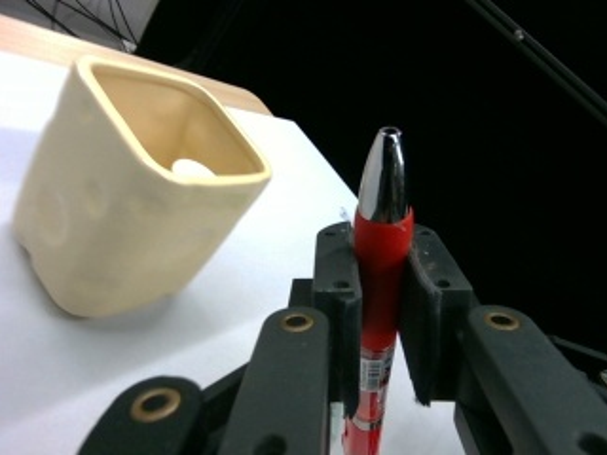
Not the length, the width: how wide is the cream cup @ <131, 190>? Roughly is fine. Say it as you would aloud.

ten centimetres

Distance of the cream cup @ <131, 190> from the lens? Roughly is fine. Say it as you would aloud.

seventeen centimetres

